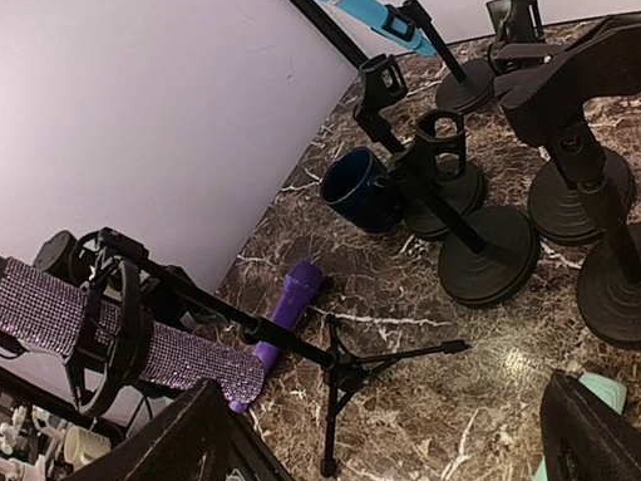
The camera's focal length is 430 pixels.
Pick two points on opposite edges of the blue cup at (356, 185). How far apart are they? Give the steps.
Real span ≈ 11.5 cm
Edge pixels: (334, 163), (394, 223)
Span in the image = √((394 - 334)² + (223 - 163)²) = 85 px
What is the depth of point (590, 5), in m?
0.551
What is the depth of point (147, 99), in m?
0.720
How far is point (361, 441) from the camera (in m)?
0.384
